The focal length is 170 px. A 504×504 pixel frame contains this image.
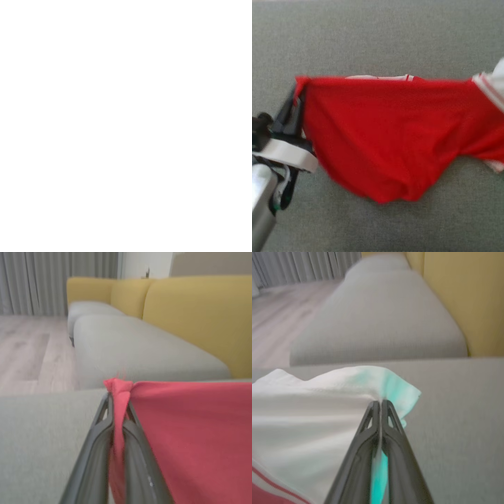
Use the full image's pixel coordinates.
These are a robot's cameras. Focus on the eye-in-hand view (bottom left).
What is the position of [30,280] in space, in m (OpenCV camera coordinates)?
(-1.652, -1.685, 2.877)

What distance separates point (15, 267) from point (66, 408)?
352.1 cm

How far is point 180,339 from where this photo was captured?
3.029 feet

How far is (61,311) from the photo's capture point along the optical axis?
325.5cm

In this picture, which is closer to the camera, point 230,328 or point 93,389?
point 93,389

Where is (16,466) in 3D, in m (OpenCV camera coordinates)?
(-0.132, 0.107, 0.190)

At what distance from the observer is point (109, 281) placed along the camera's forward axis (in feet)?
8.370

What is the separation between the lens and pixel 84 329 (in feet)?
3.305

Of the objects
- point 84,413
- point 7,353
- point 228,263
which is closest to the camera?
point 84,413

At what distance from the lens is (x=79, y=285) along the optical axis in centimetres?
254.2

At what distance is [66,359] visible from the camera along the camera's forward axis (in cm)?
142.1

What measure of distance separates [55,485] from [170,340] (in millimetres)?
785

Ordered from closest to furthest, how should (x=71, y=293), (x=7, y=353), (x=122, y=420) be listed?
1. (x=122, y=420)
2. (x=7, y=353)
3. (x=71, y=293)

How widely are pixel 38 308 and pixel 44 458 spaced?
140.00 inches

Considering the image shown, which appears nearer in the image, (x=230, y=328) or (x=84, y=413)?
(x=84, y=413)

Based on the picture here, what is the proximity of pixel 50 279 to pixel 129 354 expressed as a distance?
10.418 ft

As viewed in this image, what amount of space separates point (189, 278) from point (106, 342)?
2.332 ft

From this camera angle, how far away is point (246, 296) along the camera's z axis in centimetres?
68.2

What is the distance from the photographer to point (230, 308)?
0.740 m

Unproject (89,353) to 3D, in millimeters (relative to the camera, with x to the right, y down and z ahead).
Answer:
(-147, -97, 690)

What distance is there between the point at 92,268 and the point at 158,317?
2524mm

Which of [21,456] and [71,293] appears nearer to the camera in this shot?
[21,456]

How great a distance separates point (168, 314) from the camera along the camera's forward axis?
118.4 cm
